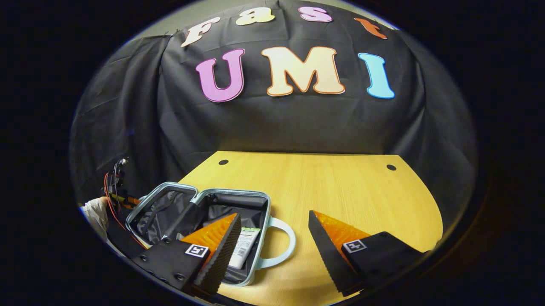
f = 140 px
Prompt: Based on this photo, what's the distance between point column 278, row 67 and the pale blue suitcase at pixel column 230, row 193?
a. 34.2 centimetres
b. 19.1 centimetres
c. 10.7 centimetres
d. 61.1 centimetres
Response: d

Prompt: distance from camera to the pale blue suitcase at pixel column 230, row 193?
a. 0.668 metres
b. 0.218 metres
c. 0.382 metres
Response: c

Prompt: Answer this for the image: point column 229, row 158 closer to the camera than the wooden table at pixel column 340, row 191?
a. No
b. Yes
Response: a

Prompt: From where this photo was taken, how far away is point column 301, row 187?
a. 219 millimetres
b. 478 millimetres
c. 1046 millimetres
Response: b

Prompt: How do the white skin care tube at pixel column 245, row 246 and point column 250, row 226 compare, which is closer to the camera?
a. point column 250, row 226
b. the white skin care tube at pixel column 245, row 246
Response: b

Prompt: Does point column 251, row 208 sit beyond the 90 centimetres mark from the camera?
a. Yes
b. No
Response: b

